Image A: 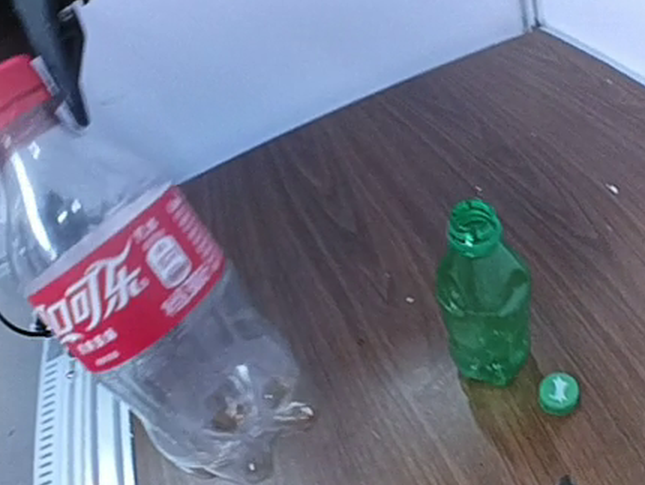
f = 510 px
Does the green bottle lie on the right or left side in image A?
right

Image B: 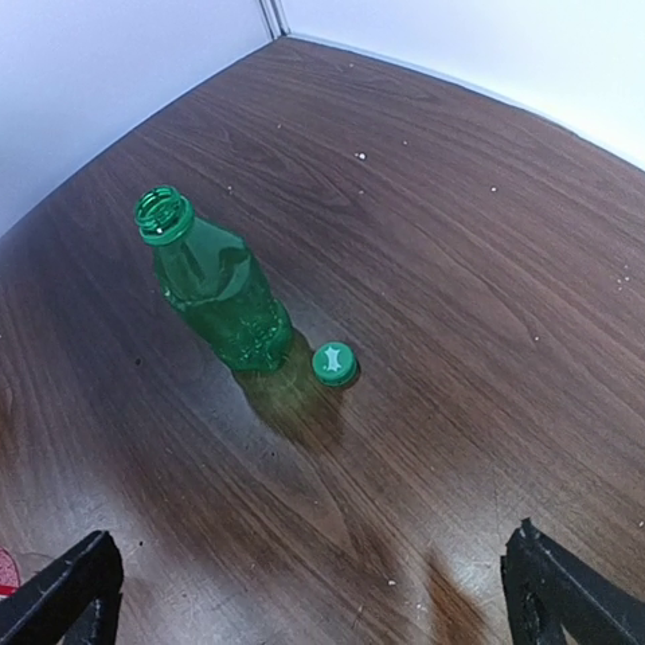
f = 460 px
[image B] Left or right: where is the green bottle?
left

